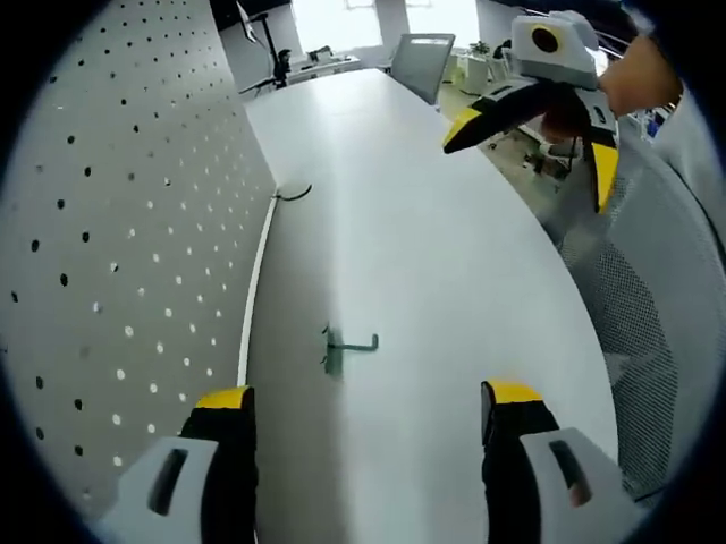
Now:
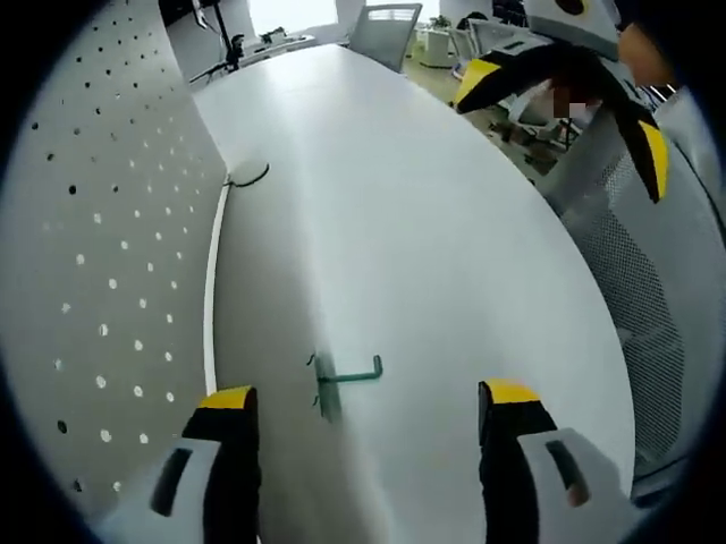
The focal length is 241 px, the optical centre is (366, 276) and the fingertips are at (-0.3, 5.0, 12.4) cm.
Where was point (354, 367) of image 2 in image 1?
[357, 340]
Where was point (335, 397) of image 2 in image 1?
[339, 359]
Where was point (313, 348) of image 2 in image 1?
[328, 320]
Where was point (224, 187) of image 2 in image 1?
[272, 199]
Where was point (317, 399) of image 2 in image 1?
[324, 358]
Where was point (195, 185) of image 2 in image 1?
[249, 195]
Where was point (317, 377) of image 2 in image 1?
[327, 343]
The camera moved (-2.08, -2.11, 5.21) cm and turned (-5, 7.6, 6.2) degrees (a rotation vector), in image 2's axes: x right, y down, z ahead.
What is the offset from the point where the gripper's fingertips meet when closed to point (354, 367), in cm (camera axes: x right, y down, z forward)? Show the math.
Same point in image 1: (357, 340)
Lens distortion: too large to triangulate
Estimated depth ≈ 14.7 cm
Right of the camera ≈ -0.7 cm
Down from the camera ≈ 5.9 cm
Offset = (right, down, depth) - fingertips = (-0.7, 5.9, 14.7) - (-0.3, 5.0, 12.4) = (-0.4, 0.9, 2.3) cm
Between the fingers? no
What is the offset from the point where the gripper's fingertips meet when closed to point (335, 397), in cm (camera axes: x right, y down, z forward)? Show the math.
Same point in image 1: (339, 359)
Lens distortion: too large to triangulate
Estimated depth ≈ 13.9 cm
Right of the camera ≈ -2.0 cm
Down from the camera ≈ 7.7 cm
Offset = (right, down, depth) - fingertips = (-2.0, 7.7, 13.9) - (-0.3, 5.0, 12.4) = (-1.7, 2.7, 1.5) cm
Between the fingers? no
